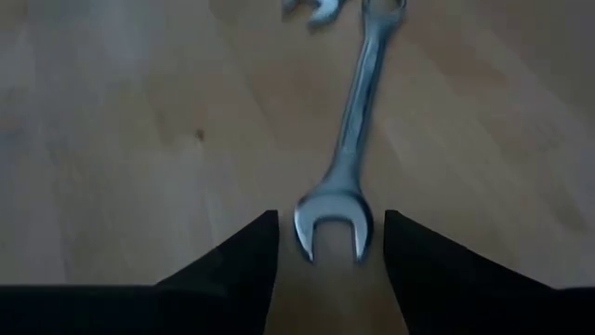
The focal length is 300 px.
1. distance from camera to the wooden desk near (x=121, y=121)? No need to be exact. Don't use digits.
thirteen centimetres
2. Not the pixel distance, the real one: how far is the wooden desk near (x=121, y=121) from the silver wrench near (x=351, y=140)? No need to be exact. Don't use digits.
ten centimetres
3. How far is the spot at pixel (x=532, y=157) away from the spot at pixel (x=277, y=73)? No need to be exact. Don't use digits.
twelve centimetres
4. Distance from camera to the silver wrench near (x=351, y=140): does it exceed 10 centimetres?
yes
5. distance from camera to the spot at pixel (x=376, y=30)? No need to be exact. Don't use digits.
fifteen centimetres
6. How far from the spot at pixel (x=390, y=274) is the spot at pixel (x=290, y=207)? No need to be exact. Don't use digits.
four centimetres
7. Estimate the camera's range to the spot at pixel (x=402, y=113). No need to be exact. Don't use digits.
fourteen centimetres
